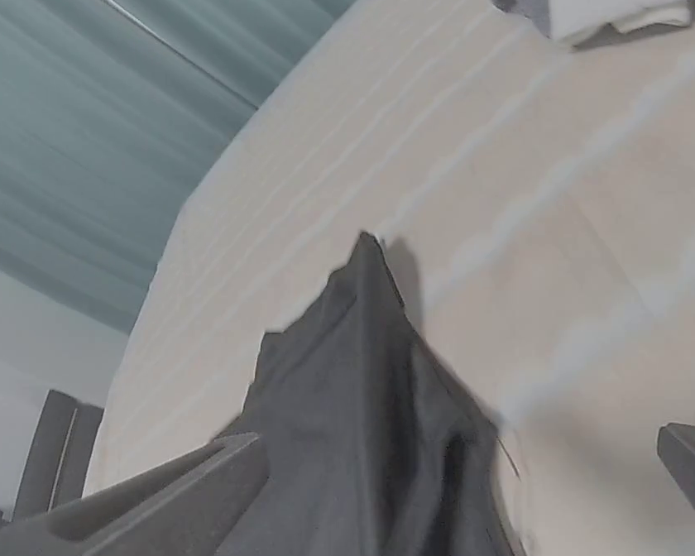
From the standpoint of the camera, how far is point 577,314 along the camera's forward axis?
14.1cm

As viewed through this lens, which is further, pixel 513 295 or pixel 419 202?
pixel 419 202

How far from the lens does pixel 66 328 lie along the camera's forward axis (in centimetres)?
226.2

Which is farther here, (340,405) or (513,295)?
(340,405)

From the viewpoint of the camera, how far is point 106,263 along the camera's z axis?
6.880 ft

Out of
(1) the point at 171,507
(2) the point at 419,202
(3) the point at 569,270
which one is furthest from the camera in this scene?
(2) the point at 419,202

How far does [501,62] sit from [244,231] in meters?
0.415

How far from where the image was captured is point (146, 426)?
0.566 meters

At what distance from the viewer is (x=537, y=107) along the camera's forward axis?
0.207m

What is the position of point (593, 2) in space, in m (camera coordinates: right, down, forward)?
(0.119, -0.139, 0.164)

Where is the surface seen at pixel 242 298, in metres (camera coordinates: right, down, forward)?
(-0.109, 0.022, 0.455)

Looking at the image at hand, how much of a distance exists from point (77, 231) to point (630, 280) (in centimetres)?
229.4

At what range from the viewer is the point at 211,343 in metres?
0.475

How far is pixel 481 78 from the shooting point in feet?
0.887

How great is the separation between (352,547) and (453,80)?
30.9cm

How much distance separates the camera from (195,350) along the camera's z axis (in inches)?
20.33

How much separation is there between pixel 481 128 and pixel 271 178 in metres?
0.422

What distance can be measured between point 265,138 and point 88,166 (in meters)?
1.250

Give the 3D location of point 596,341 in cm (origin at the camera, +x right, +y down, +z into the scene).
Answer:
(8.4, 2.4, 13.1)

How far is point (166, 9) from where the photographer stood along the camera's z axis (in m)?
1.210

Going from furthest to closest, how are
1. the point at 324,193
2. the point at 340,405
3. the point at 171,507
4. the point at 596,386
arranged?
1. the point at 324,193
2. the point at 340,405
3. the point at 596,386
4. the point at 171,507

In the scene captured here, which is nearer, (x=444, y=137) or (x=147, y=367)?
(x=444, y=137)

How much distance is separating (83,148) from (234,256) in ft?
4.859
